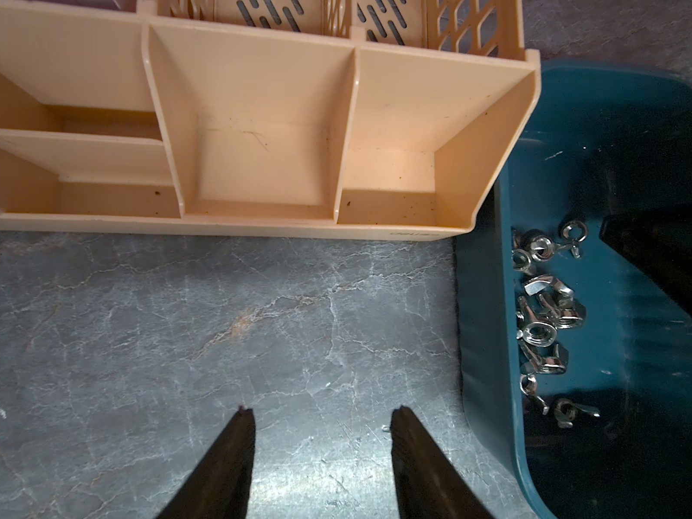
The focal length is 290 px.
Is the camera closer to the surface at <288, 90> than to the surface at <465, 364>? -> Yes
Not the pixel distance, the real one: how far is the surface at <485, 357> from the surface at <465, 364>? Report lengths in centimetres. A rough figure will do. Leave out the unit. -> 3
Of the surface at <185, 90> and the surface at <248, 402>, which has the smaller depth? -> surface at <185, 90>
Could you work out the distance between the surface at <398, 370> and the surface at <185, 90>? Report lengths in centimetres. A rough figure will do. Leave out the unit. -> 21
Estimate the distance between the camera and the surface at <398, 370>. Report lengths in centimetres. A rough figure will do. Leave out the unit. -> 21
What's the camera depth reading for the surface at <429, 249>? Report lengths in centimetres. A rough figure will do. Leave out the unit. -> 22
